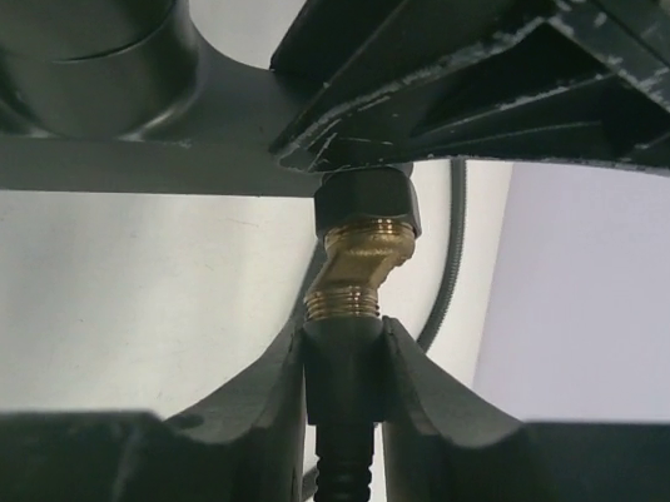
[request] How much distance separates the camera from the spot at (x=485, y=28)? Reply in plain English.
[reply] 8.0 cm or so.
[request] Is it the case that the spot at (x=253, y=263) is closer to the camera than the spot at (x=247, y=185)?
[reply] Nope
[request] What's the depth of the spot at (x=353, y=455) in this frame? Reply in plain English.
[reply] Around 10.8 cm.
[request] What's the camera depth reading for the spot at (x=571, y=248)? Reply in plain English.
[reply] The spot at (x=571, y=248) sits about 57.6 cm away.
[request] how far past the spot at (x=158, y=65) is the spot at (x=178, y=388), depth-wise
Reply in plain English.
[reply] The spot at (x=178, y=388) is farther by 13.2 cm.
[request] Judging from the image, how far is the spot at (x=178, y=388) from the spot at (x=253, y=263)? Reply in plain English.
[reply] About 7.7 cm, straight-line.
